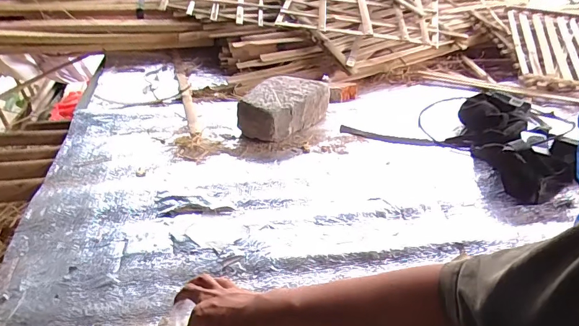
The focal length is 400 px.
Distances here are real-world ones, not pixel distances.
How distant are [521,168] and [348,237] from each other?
14.80 inches

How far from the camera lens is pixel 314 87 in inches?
40.25

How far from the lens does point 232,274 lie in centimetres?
66.4

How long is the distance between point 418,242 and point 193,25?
109.8 cm

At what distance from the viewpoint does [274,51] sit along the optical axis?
1.317 meters

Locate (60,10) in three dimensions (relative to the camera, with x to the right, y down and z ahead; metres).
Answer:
(-0.802, -0.535, 1.416)

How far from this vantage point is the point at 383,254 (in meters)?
0.700

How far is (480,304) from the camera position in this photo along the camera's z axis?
32.8 cm

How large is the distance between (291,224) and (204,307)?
0.272 meters

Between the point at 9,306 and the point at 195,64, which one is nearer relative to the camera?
the point at 9,306

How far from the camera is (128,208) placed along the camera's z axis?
78.2cm

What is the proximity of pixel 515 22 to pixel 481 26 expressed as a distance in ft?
0.354

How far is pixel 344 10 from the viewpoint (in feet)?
4.570

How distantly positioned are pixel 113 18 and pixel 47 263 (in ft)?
3.478

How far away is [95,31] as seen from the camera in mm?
1413

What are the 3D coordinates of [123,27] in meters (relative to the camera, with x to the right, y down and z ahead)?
(-0.586, -0.477, 1.424)

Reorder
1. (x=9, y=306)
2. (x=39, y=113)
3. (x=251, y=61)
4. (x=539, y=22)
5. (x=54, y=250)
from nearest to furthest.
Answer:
(x=9, y=306)
(x=54, y=250)
(x=251, y=61)
(x=539, y=22)
(x=39, y=113)

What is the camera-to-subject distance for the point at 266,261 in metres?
0.683

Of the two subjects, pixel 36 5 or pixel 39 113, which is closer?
pixel 36 5

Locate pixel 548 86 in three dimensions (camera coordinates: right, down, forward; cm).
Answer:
(75.4, -22.2, 117.5)

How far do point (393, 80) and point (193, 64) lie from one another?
2.214ft

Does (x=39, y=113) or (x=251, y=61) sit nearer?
(x=251, y=61)

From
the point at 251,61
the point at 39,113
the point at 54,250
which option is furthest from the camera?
the point at 39,113
